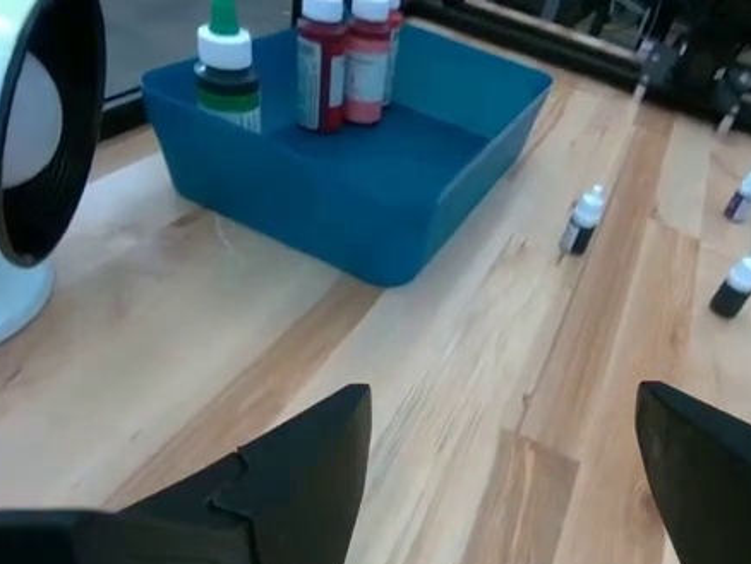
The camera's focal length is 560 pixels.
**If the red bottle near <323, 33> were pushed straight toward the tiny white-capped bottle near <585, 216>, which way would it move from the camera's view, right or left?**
right

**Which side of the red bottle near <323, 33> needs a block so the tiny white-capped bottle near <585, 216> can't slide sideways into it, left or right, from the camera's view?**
right

